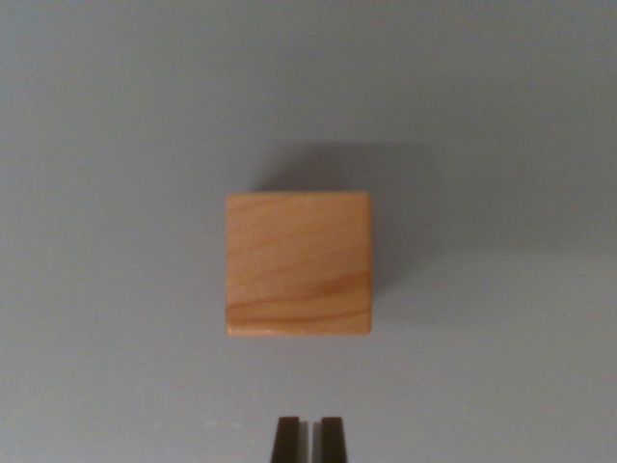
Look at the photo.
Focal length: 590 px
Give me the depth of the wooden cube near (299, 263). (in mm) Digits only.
177
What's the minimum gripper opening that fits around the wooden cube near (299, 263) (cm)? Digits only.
4.4
